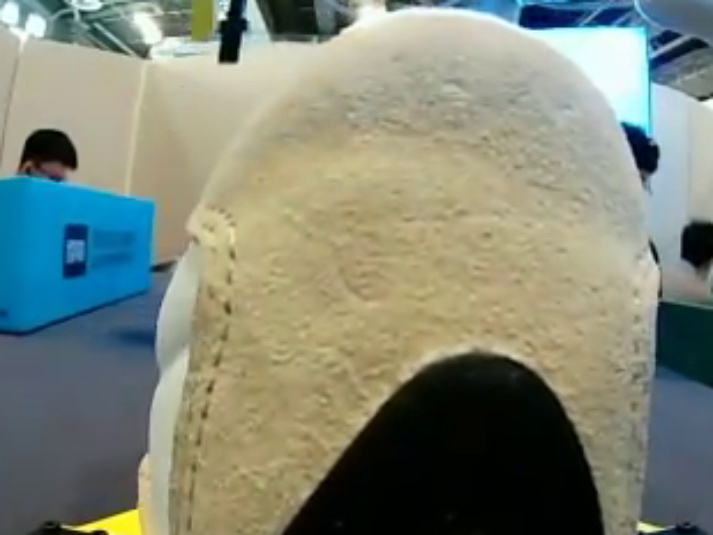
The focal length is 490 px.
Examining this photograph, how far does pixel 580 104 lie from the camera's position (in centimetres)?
5.8

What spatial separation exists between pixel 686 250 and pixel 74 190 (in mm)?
2169

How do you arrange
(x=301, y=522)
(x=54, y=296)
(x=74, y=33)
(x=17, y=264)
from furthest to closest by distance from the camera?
1. (x=74, y=33)
2. (x=54, y=296)
3. (x=17, y=264)
4. (x=301, y=522)

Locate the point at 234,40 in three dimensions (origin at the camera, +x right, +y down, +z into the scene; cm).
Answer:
(-11.6, -21.8, 42.0)

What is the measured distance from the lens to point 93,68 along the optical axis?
7.539ft

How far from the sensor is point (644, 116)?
1477 mm

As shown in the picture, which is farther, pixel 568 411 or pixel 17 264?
pixel 17 264

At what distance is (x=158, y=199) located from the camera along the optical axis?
101.53 inches

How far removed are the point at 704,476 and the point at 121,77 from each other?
9.839 feet

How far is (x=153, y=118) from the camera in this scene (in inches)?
101.38

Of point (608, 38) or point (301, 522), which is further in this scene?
point (608, 38)

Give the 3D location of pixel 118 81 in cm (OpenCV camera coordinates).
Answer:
(-136.5, -110.0, 244.3)

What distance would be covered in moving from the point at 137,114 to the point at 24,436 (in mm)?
2839

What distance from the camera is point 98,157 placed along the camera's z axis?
242.1cm

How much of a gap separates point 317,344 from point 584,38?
2051mm

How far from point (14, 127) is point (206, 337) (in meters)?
2.728

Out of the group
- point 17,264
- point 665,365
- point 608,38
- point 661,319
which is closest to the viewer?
point 17,264

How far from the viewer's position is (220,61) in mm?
423

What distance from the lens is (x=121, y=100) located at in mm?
2474

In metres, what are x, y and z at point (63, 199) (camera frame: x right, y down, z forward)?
(-0.294, -0.075, 0.426)

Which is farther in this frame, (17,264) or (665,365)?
(665,365)

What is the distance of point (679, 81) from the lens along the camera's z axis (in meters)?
3.658

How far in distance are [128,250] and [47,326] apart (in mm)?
225
